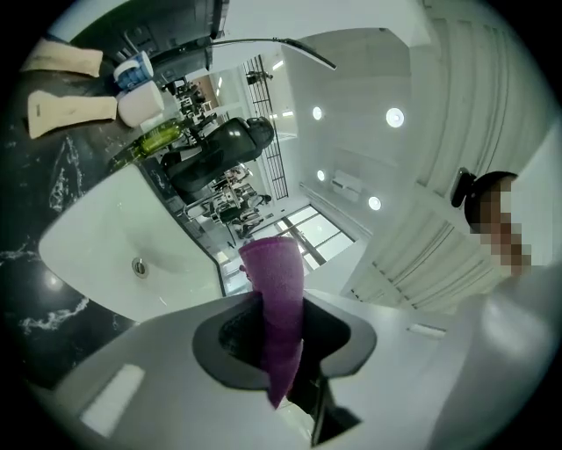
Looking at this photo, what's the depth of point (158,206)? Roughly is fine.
28 centimetres
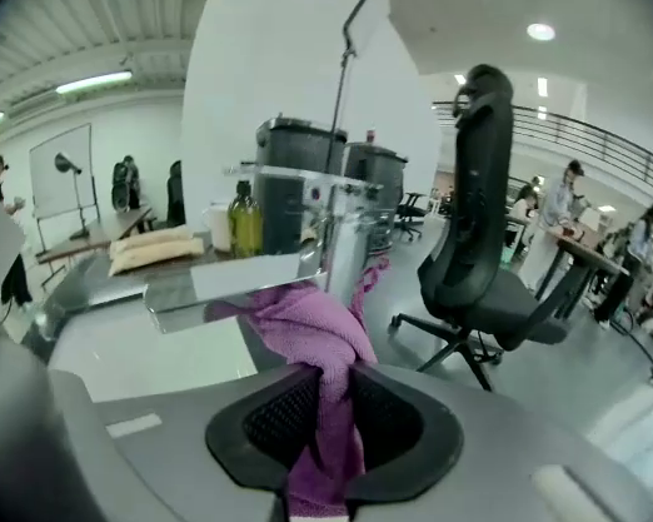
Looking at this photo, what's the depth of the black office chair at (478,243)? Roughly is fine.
46 centimetres
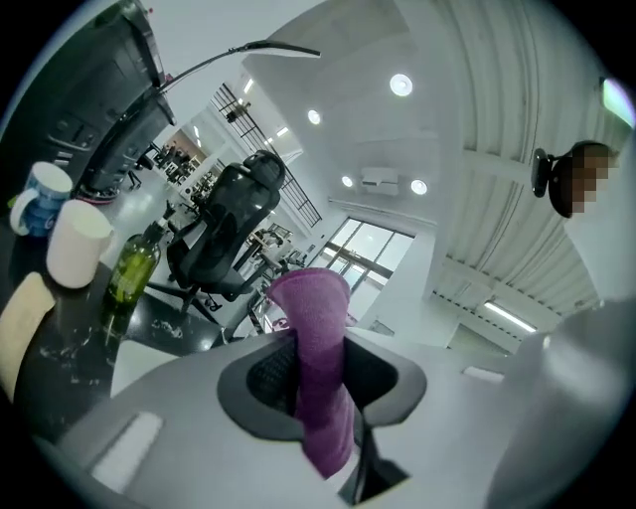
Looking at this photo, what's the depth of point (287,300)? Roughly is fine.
10 centimetres
